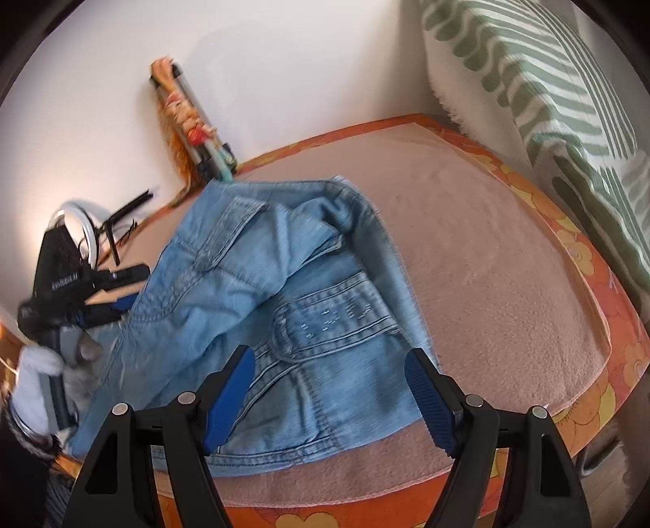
[request] Which has the lower depth value, the spot at pixel (293, 97) or the pink mat @ (508, 284)? Reply in plain English.
[reply] In the comparison between the spot at pixel (293, 97) and the pink mat @ (508, 284), the closer to the camera is the pink mat @ (508, 284).
[request] Depth estimate for the spot at pixel (317, 78), please. [centimetres] No need to be exact. Reply in plain English.
[reply] The depth of the spot at pixel (317, 78) is 40 cm.
[request] What's the distance from my viewpoint to the spot at pixel (210, 232) in centimetres? No need to be exact. Reply in plain English.
[reply] From where the picture was taken, the spot at pixel (210, 232) is about 25 cm away.
[request] what depth is the spot at pixel (500, 362) at
[centimetres] No need to be exact. Reply in plain English.
[reply] From the lens, the spot at pixel (500, 362) is about 15 cm away.
